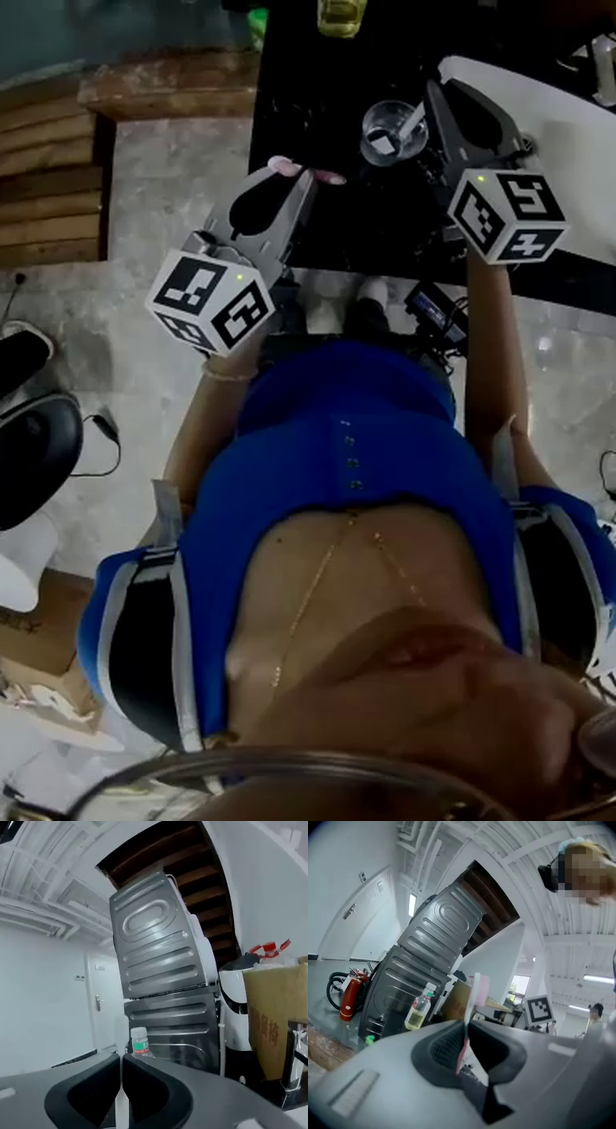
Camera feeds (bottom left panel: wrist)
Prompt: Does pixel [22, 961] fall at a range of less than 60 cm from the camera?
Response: No.

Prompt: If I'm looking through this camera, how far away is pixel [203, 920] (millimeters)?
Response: Approximately 1699 mm.

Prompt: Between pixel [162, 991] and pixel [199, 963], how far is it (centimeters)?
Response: It's about 22.5 cm.

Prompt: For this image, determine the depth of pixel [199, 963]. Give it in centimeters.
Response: 57.8 cm, roughly.

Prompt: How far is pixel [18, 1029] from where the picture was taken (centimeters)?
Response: It's 78.4 cm away.

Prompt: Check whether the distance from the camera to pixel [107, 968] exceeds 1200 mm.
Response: Yes.

